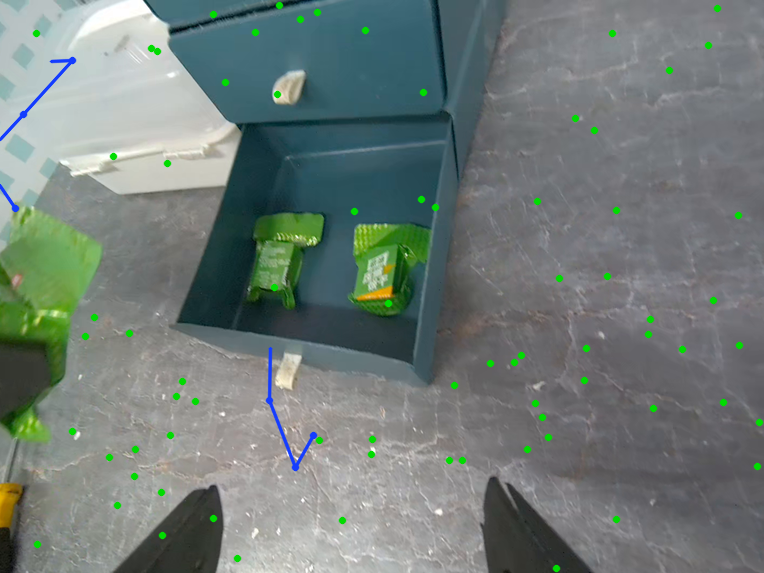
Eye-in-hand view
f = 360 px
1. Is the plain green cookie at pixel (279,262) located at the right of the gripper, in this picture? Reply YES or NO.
NO.
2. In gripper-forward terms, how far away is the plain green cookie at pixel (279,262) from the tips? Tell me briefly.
23.6 cm or so.
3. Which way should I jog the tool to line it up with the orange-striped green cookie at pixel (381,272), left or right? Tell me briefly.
Right, no doubt.
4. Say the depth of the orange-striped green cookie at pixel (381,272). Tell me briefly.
I'd say 26.7 cm.
